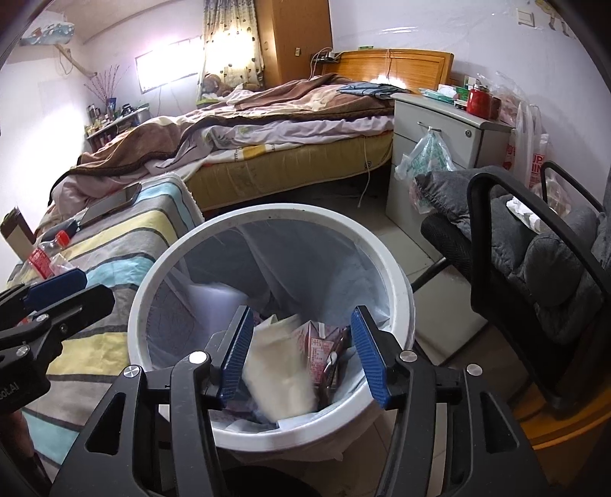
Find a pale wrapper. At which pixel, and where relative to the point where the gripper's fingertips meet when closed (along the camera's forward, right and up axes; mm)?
(278, 370), offset (71, -20, -73)

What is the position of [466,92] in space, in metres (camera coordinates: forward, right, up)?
(0.520, 0.593, 0.569)

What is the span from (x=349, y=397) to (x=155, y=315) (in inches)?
7.14

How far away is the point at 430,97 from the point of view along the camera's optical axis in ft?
2.119

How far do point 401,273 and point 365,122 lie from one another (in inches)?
32.42

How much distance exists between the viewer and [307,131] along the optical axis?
786mm

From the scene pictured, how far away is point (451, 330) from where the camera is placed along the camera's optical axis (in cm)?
62.3

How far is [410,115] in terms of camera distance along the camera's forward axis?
64.6 centimetres

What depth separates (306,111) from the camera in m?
0.954

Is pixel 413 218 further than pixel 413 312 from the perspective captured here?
Yes

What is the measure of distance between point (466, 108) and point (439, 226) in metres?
0.504

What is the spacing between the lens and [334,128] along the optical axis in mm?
780

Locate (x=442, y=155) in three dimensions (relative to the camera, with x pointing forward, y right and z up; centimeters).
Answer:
(57.8, 43.6, 29.8)

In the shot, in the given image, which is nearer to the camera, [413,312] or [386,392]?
[386,392]

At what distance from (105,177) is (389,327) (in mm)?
1027

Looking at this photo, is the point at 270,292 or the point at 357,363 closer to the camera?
the point at 357,363

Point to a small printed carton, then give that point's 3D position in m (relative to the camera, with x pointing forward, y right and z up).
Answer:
(319, 352), at (0.209, 0.020, -0.093)

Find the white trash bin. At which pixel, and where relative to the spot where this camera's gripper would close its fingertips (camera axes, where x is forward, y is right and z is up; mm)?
(397, 290), offset (36, 73, 8)

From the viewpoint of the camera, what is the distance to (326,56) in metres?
1.449

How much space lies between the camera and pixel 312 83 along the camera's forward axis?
51.49 inches
